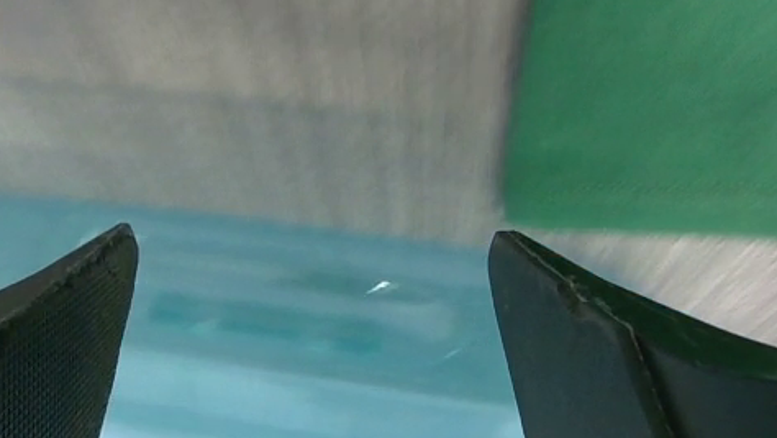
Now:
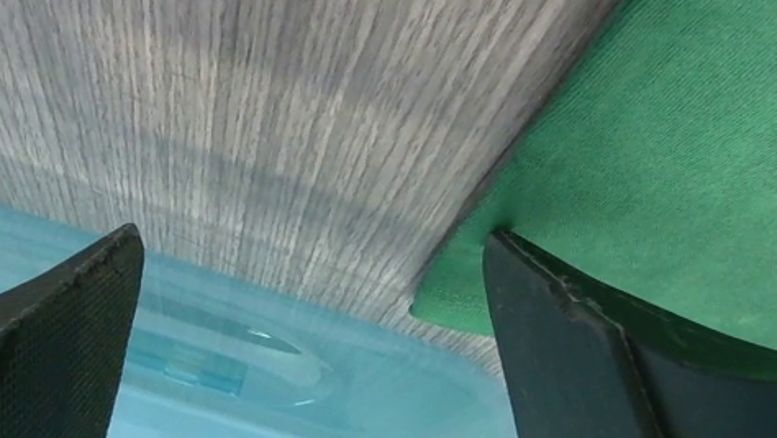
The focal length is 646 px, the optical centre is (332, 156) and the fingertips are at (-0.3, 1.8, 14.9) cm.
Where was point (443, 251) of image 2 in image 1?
[511, 146]
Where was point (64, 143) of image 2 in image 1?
[141, 125]
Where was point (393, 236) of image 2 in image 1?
[460, 143]
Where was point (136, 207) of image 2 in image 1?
[224, 176]
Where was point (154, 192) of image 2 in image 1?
[231, 156]
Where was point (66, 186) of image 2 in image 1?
[160, 169]
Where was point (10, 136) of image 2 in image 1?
[98, 132]
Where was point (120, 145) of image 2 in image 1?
[185, 114]
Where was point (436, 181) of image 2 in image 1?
[472, 69]
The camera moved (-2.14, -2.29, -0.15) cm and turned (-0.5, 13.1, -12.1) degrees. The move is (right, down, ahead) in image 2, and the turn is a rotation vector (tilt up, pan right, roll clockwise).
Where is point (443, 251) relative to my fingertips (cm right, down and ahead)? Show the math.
Same point in image 1: (511, 146)
Lens distortion: small
With the camera's turn undone = (511, 146) rotated by (0.5, -13.1, 12.1) degrees = (359, 162)
Shift in y = 162 - 251 = -89 px
Pixels from centre = 162 - 156 = 6 px
Depth = (focal length × move down - pixels from centre × move ahead) / shift = (646 × (-2.29) - 6 × (-0.15)) / (-89) = (-1479.34 - (-0.9)) / (-89) = -1478.44 / (-89) = 16.6 cm
Right of the camera = (x - centre x) × depth / focal length = (443 - 332) × 16.6 / 646 = 2.9 cm
Down from the camera = (y - centre y) × depth / focal length = (251 - 156) × 16.6 / 646 = 2.4 cm
From the fingertips = (right, down, depth) - fingertips = (2.9, 2.4, 16.6) - (-0.3, 1.8, 14.9) = (3.2, 0.6, 1.7) cm
If I closed now, would that point be between the fingertips? maybe
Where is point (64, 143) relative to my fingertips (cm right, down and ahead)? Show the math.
Same point in image 1: (141, 125)
Lens distortion: small
With the camera's turn undone = (141, 125) rotated by (0.5, -13.1, 12.1) degrees = (-21, 56)
Shift in y = 56 - 143 = -87 px
Pixels from centre = 56 - 156 = -100 px
Depth = (focal length × move down - pixels from centre × move ahead) / shift = (646 × (-2.29) - (-100) × (-0.15)) / (-87) = (-1479.34 - 15) / (-87) = -1494.34 / (-87) = 17.2 cm
Right of the camera = (x - centre x) × depth / focal length = (64 - 332) × 17.2 / 646 = -7.1 cm
Down from the camera = (y - centre y) × depth / focal length = (143 - 156) × 17.2 / 646 = -0.3 cm
From the fingertips = (right, down, depth) - fingertips = (-7.1, -0.3, 17.2) - (-0.3, 1.8, 14.9) = (-6.8, -2.1, 2.3) cm
If I closed now, would that point be between the fingertips? no
